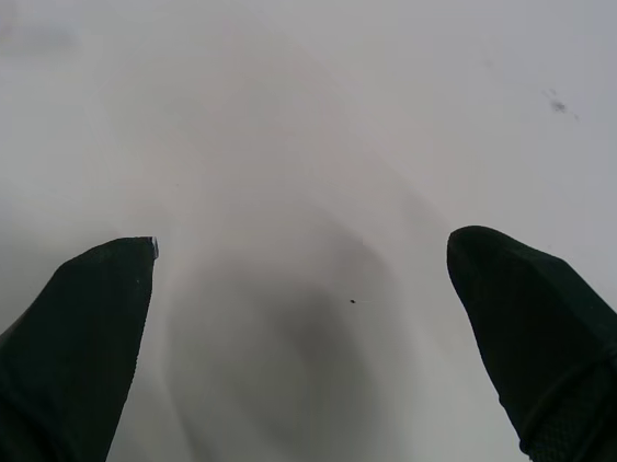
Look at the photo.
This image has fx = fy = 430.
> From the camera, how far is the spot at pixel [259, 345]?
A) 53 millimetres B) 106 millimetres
B)
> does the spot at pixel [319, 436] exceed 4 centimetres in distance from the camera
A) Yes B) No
A)
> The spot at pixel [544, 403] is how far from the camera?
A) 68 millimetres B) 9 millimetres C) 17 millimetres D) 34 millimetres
A)
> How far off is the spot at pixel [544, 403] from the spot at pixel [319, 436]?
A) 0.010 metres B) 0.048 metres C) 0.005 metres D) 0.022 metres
B)
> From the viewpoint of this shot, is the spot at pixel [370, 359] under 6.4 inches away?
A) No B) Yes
B)
